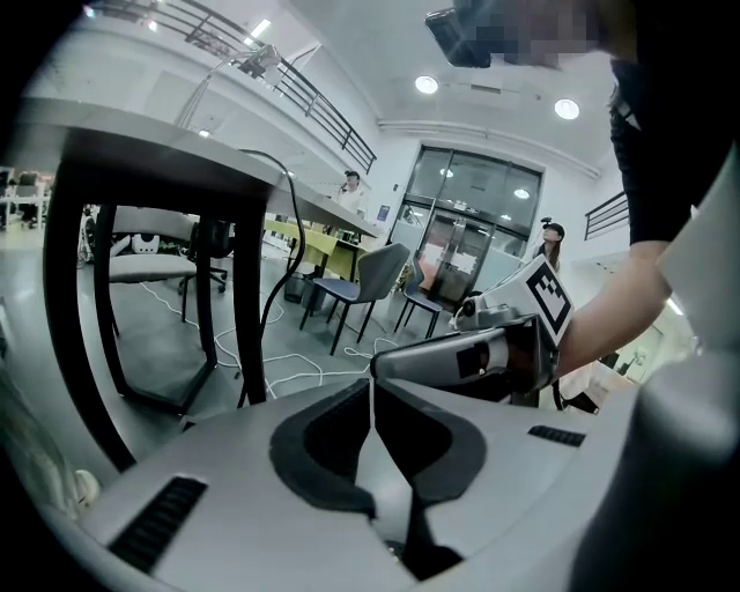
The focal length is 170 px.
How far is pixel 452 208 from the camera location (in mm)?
4048

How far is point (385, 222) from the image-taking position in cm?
465.1

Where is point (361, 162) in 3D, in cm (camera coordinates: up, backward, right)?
(377.7, -429.3, -24.5)

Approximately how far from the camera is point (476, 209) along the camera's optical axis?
3.816m

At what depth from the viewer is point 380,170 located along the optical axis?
4.559m

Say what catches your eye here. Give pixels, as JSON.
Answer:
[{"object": "dark-legged table", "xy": [152, 152]}]

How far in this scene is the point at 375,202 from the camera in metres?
4.722

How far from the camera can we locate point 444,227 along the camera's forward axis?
13.877ft

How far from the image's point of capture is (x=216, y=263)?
74.78 inches

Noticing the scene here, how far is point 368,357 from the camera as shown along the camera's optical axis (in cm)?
122.9

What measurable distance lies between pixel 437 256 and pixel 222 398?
474.7 cm

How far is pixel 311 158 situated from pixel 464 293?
15.876 feet

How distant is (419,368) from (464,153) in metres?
6.028

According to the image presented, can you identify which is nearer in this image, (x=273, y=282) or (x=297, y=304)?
(x=297, y=304)

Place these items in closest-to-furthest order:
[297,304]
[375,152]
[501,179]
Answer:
[297,304]
[501,179]
[375,152]

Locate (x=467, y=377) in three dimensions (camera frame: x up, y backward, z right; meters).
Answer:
(-0.060, -0.110, 0.070)

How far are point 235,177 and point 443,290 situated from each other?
471.6 centimetres

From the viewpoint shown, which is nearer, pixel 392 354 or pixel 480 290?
pixel 392 354
